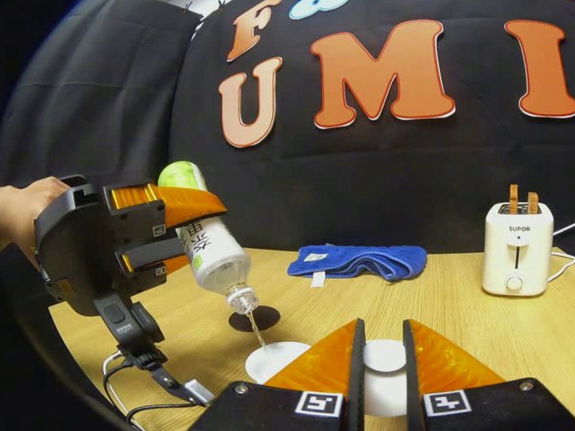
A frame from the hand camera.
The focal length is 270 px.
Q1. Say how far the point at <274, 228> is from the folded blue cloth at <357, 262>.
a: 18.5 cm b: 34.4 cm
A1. b: 34.4 cm

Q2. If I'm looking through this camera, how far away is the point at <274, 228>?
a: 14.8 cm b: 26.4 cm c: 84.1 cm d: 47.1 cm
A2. c: 84.1 cm

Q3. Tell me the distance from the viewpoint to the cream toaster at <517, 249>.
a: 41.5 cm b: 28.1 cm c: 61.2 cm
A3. b: 28.1 cm

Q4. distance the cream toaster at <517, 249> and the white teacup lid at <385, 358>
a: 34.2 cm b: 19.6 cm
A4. a: 34.2 cm

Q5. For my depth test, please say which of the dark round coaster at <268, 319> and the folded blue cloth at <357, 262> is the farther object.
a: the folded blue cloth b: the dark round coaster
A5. a: the folded blue cloth

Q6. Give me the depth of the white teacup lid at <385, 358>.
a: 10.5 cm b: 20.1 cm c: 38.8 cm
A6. a: 10.5 cm

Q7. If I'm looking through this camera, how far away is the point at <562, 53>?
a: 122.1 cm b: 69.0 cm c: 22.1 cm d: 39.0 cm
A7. c: 22.1 cm

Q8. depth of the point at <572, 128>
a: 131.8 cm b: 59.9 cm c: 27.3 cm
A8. c: 27.3 cm

